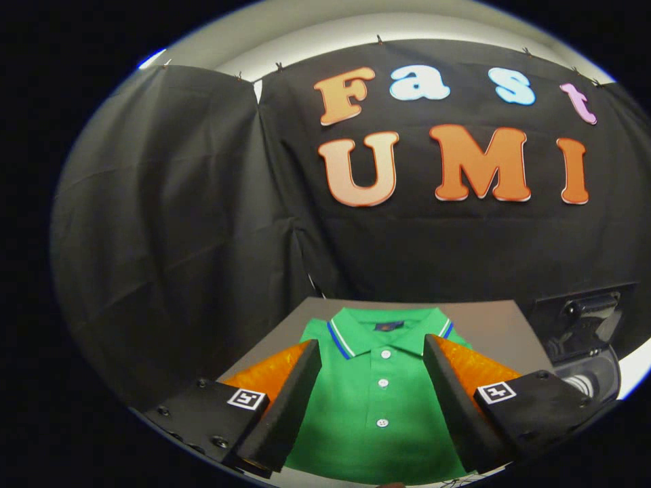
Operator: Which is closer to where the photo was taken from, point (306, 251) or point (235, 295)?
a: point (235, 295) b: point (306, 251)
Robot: a
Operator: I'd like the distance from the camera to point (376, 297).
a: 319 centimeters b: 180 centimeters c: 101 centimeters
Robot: c
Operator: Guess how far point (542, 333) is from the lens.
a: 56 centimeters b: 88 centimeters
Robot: a
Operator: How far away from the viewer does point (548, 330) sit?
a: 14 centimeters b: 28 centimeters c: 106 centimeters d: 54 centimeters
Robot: d
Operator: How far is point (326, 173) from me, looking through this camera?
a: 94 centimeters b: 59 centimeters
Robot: a
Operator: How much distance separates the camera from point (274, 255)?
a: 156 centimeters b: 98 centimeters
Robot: b
